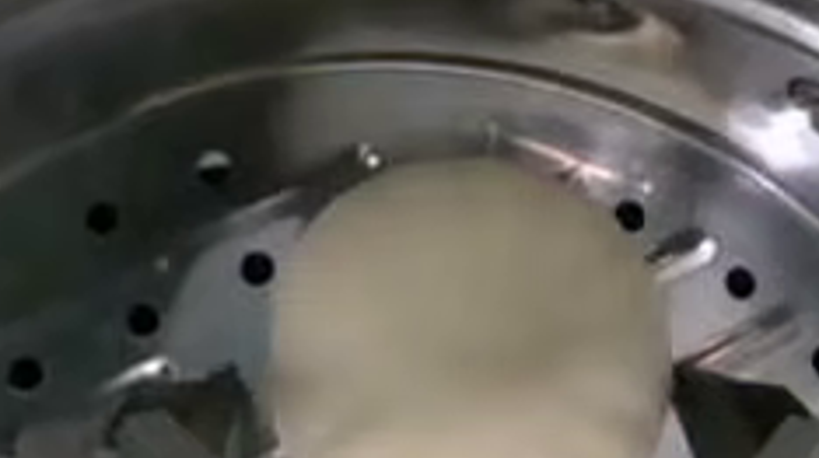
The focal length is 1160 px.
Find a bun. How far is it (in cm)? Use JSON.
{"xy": [460, 330], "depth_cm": 20.3}
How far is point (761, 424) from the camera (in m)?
0.19
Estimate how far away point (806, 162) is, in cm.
22.3
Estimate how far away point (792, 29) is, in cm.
19.4
